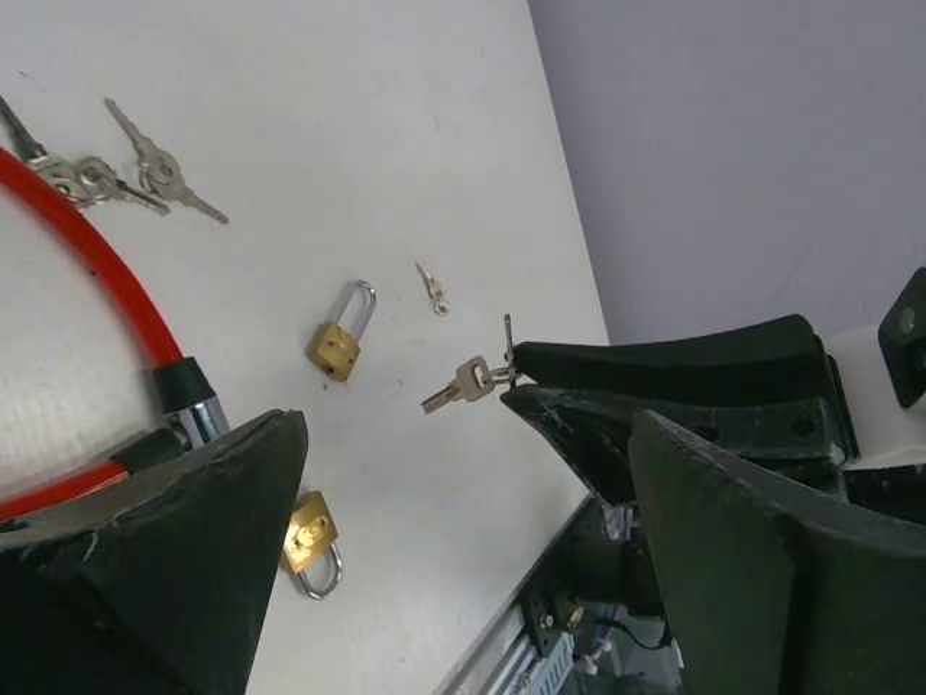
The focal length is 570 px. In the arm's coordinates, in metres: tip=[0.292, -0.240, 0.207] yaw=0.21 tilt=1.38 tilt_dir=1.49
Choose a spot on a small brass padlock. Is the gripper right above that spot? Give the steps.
Small brass padlock: at (333, 351)
Going straight down, the gripper lands at: (119, 471)
Offset right in the image: about 0.104 m
Offset up in the image: about 0.086 m
Image right, in the arm's axes = (cos(yaw), sin(yaw)) = (cos(0.21), sin(0.21)) = (0.978, 0.208)
Image up, in the arm's axes = (-sin(yaw), cos(yaw)) = (-0.208, 0.978)
Move = offset right * image right + offset up * image up = 0.104 * (0.978, 0.208) + 0.086 * (-0.208, 0.978) = (0.084, 0.106) m
New position = tip + move = (0.292, -0.240) + (0.084, 0.106) = (0.376, -0.134) m
Distance to move = sqrt(0.084^2 + 0.106^2) = 0.135 m
Lined up (within 0.02 m)? 0.135 >= 0.02, so no
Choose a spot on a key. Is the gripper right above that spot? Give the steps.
Key: at (162, 180)
Going straight down, the gripper lands at: (119, 471)
Offset right in the image: about -0.013 m (measured in the arm's xy plane; from this camera angle, the point appears right of the landing spot)
Offset up in the image: about 0.144 m
Image right, in the arm's axes = (cos(yaw), sin(yaw)) = (cos(0.21), sin(0.21)) = (0.978, 0.208)
Image up, in the arm's axes = (-sin(yaw), cos(yaw)) = (-0.208, 0.978)
Move = offset right * image right + offset up * image up = -0.013 * (0.978, 0.208) + 0.144 * (-0.208, 0.978) = (-0.043, 0.138) m
New position = tip + move = (0.292, -0.240) + (-0.043, 0.138) = (0.249, -0.102) m
Distance to move = sqrt((-0.043)^2 + 0.138^2) = 0.145 m
Lined up (within 0.02 m)? 0.145 >= 0.02, so no
